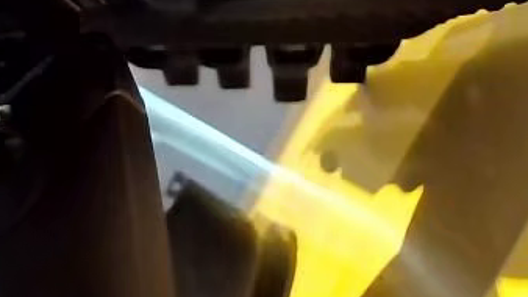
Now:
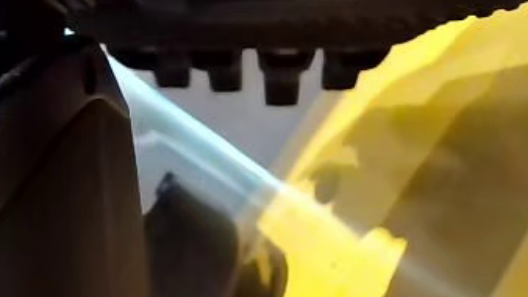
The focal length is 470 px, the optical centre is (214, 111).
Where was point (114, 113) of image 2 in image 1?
on the gripper
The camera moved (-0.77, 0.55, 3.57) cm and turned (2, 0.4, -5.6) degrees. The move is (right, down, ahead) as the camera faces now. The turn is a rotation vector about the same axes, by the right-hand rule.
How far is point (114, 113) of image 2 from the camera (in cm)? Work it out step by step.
In image 1: it moves with the camera, so can't triangulate
Depth by eye ~ 6.6 cm
